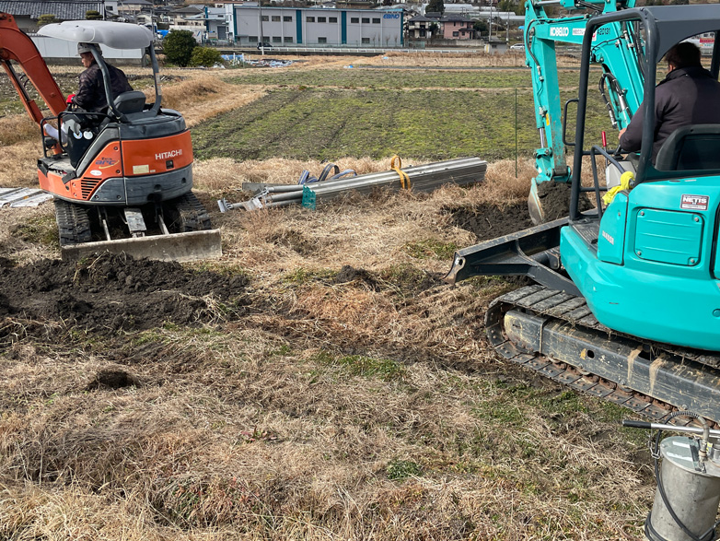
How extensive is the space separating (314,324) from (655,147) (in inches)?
133

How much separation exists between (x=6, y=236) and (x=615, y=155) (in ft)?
24.6

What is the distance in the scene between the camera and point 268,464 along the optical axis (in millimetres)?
4108

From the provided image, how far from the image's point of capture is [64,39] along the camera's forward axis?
8.01 m

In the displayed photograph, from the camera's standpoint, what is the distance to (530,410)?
194 inches

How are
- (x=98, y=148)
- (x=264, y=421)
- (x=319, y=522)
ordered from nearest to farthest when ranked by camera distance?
(x=319, y=522) → (x=264, y=421) → (x=98, y=148)

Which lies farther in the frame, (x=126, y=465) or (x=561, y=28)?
(x=561, y=28)

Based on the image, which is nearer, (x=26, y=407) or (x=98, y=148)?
(x=26, y=407)

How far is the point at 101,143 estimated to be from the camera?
7888 millimetres

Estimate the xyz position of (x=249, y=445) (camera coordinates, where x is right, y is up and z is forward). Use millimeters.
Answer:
(-704, -1115, 4368)

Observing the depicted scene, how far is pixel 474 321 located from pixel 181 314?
281 cm

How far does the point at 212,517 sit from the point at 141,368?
2.09m

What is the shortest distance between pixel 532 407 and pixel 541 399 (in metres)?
0.18

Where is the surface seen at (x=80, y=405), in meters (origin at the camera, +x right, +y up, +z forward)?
(-1.95, -0.94, 4.84)

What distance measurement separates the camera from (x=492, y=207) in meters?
9.92

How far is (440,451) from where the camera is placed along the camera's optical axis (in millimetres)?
4416

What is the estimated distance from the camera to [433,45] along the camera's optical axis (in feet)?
233

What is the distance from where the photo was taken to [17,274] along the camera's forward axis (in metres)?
7.48

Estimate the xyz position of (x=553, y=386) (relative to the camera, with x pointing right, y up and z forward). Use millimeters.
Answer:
(1530, -915, 5280)

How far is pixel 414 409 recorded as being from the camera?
492cm

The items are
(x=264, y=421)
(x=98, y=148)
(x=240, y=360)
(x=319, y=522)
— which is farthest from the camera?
(x=98, y=148)

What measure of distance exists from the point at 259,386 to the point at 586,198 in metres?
4.51

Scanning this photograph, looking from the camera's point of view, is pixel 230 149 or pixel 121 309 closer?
pixel 121 309
